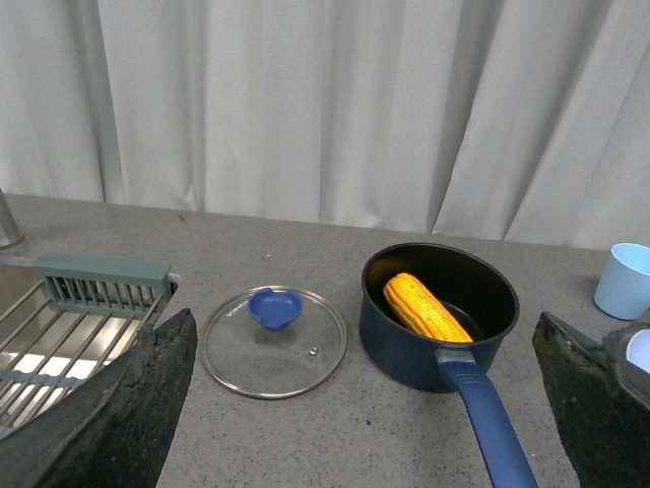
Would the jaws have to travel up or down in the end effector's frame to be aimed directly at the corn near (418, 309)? down
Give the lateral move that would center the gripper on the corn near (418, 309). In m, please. 0.095 metres right
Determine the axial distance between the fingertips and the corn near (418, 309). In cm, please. 27.6 centimetres
